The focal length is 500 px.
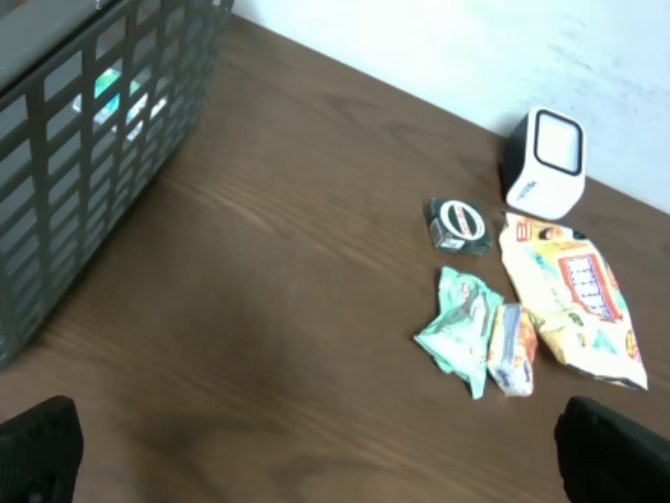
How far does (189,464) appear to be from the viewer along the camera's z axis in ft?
1.11

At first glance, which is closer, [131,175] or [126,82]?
[126,82]

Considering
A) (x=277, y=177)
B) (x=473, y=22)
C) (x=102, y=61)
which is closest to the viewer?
(x=102, y=61)

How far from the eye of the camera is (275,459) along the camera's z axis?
1.191 feet

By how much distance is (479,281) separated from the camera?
51.0cm

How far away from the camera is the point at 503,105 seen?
2.345 feet

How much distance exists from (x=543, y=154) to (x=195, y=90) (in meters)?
0.44

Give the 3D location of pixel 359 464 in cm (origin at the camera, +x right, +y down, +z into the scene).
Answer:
(1.9, 16.6, 38.4)

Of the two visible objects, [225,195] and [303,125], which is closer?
[225,195]

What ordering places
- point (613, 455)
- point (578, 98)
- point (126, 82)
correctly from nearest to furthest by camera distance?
point (613, 455) < point (126, 82) < point (578, 98)

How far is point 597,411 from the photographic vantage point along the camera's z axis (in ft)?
0.28

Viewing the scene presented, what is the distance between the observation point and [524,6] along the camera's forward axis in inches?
24.32

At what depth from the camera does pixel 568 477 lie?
90 millimetres

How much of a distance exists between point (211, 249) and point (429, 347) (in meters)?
0.21

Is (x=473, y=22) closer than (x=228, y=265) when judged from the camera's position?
No

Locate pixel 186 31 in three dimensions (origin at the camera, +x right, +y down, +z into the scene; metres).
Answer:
(-0.094, -0.138, 0.305)

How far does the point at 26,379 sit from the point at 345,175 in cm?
37.3

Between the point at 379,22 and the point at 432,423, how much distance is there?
0.51 m

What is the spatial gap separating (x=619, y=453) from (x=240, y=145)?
1.669ft

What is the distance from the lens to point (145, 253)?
1.383 ft

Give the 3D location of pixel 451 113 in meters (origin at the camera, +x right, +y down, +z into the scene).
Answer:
(0.171, -0.203, 0.732)

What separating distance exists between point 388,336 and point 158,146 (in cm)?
26.1

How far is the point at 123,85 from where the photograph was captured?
0.827ft
